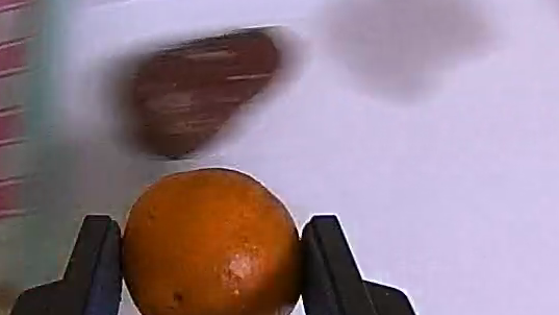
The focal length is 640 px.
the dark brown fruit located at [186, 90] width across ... 3 centimeters.
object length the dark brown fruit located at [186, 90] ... 4 centimeters.
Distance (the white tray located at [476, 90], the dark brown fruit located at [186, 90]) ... 9 centimeters.
